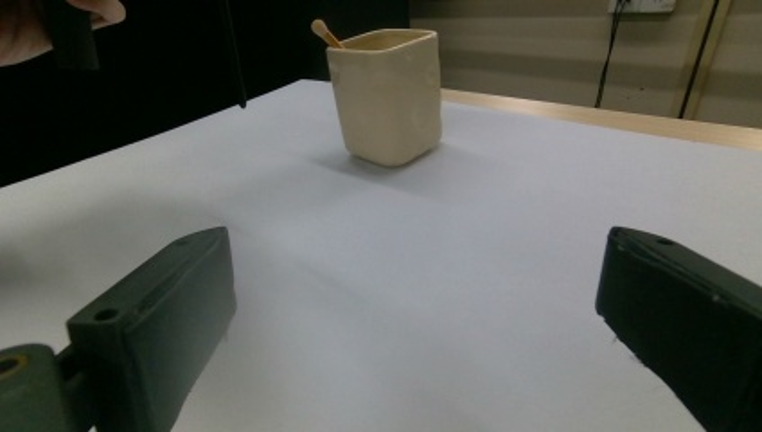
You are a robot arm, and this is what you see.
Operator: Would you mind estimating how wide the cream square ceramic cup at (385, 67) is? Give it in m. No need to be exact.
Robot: 0.10
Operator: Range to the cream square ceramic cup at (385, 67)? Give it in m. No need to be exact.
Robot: 0.32
